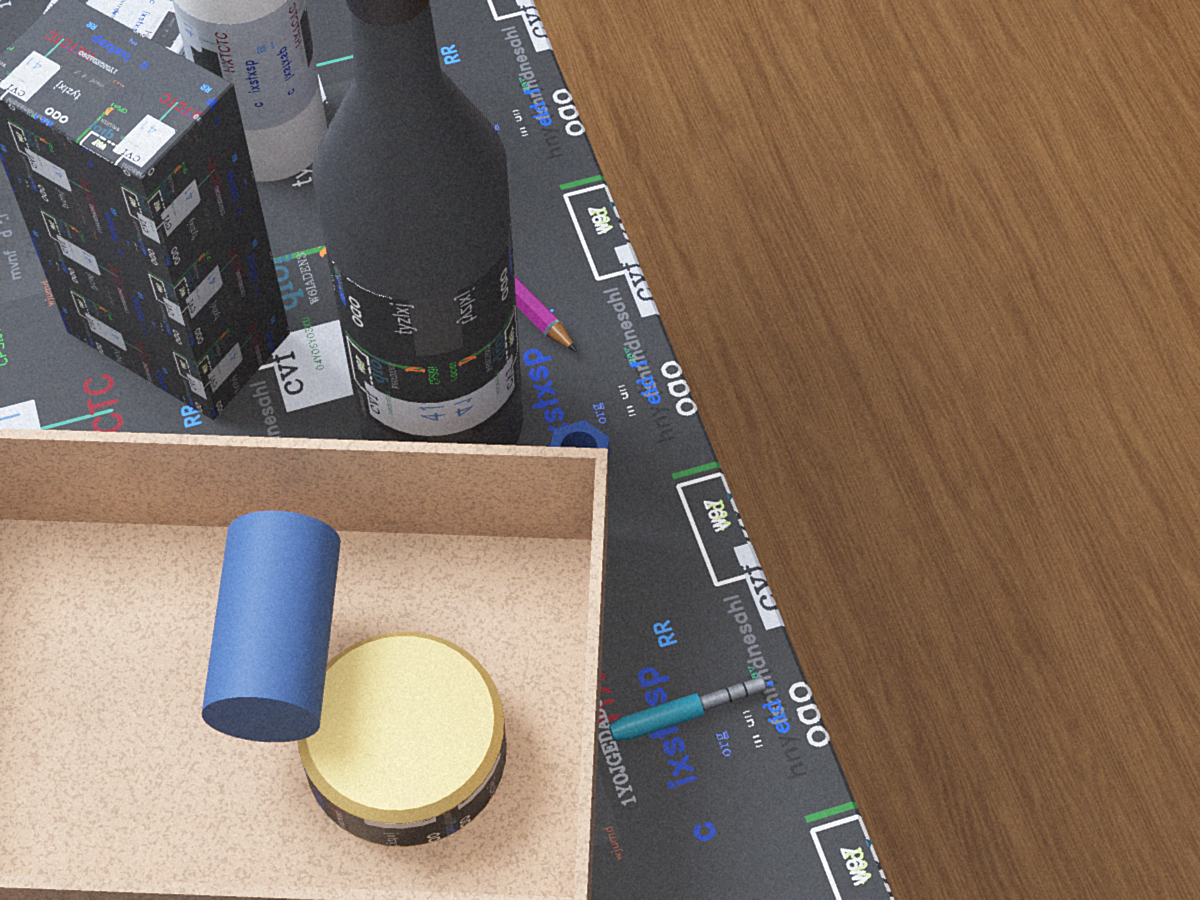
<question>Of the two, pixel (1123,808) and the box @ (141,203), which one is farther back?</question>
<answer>pixel (1123,808)</answer>
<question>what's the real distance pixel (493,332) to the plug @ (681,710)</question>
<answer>178 mm</answer>
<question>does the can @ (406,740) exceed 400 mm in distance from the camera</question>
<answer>yes</answer>
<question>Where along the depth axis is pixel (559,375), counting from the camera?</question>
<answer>1022 mm</answer>
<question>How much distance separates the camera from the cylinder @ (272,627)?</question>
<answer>867 mm</answer>
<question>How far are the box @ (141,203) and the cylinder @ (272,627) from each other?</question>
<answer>177 mm</answer>
